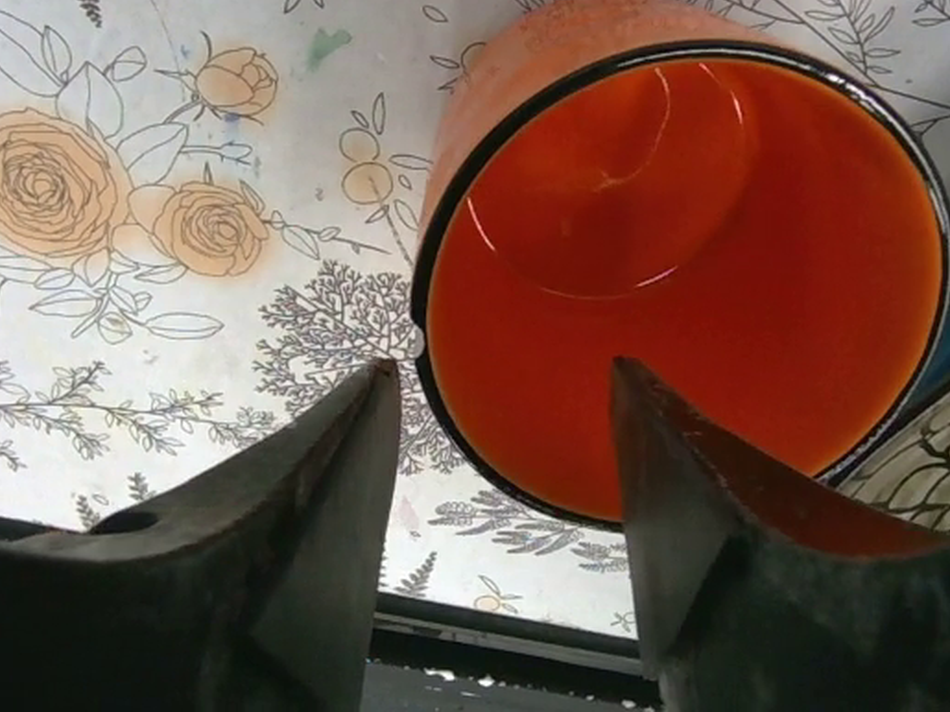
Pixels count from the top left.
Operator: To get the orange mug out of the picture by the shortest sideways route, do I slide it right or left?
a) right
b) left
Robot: a) right
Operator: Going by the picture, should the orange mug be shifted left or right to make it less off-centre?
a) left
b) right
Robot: a) left
